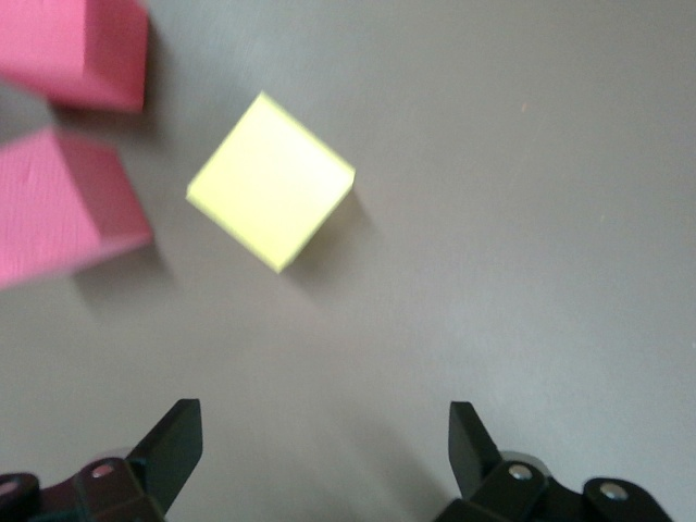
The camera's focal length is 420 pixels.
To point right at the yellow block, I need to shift 2.8 cm left and 9.8 cm up.
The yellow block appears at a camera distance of 20.6 cm.
